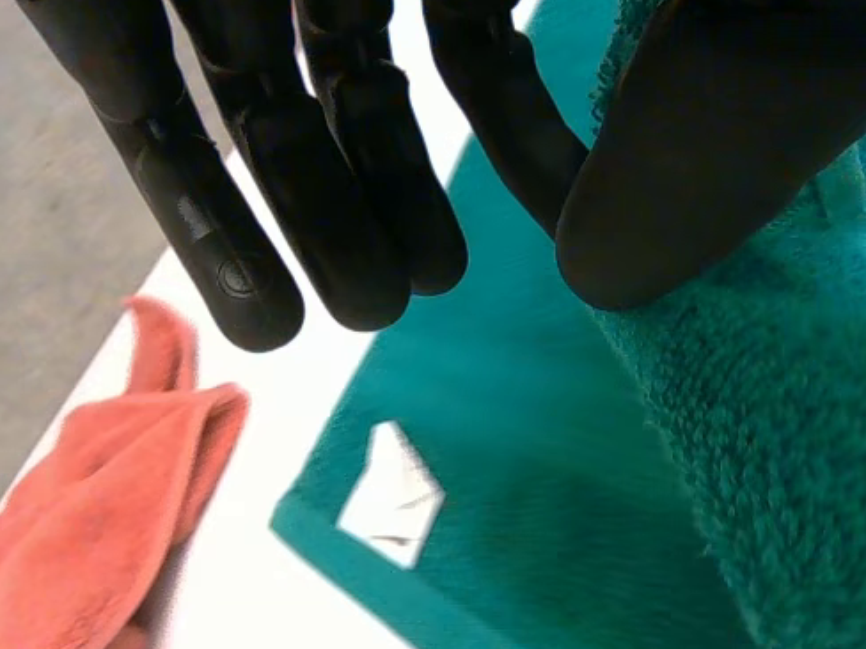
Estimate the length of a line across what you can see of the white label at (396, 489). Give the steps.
Actual size ≈ 3.9 cm
Endpoints: (371, 546), (414, 449)
Apparent size = √((414 - 371)² + (546 - 449)²) = 106 px
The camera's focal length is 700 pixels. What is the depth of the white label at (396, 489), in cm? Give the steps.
Depth = focal length × actual size / apparent size = 700 × 3.9 / 106 = 25.8 cm
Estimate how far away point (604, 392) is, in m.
0.221
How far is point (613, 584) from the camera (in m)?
0.185
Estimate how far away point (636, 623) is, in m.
0.175
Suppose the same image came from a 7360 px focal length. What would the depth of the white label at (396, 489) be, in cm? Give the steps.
Depth = focal length × actual size / apparent size = 7360 × 3.9 / 106 = 270.8 cm
